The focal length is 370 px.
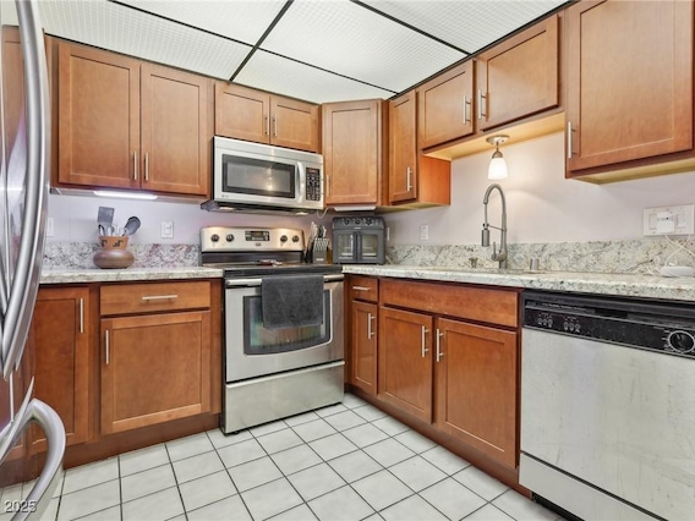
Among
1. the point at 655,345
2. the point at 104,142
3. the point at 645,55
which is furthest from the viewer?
the point at 104,142

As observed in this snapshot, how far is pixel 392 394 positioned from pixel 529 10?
82.1 inches

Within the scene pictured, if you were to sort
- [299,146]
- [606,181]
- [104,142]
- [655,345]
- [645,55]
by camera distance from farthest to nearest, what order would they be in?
[299,146]
[104,142]
[606,181]
[645,55]
[655,345]

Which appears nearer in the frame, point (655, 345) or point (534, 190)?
point (655, 345)

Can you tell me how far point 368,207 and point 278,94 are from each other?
101cm

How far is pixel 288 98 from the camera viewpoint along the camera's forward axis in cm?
264

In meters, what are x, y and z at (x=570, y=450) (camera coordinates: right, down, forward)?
(0.80, 0.68, 1.31)

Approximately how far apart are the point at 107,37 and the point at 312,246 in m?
1.67

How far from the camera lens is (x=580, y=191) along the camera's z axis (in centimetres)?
189

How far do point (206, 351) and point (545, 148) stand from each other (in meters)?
2.20

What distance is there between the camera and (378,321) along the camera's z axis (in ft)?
7.51

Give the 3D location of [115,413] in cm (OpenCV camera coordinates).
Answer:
(-113, 75, 185)

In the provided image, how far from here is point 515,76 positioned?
1845 millimetres

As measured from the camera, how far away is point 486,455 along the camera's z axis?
5.45 ft

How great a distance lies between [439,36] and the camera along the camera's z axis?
6.32ft

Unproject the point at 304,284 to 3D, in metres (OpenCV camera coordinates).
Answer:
(-0.26, 0.15, 2.26)

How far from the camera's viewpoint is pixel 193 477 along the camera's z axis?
1.69 meters

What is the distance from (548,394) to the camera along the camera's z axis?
1.38 meters

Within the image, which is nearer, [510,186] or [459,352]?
[459,352]

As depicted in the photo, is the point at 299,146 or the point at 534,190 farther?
the point at 299,146

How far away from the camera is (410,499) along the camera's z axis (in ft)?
4.94

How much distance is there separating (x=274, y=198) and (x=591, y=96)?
6.10ft

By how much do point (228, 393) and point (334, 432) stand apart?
2.07 ft
